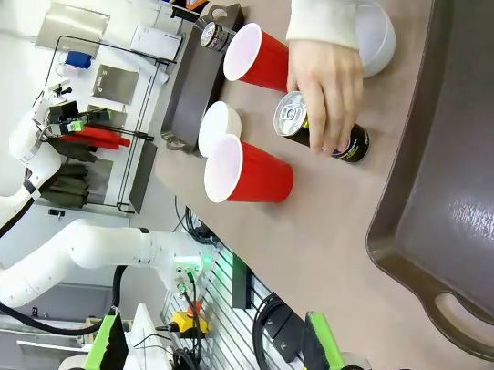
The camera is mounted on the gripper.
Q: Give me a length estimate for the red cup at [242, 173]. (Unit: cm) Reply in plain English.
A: The length of the red cup at [242, 173] is about 12.9 cm.
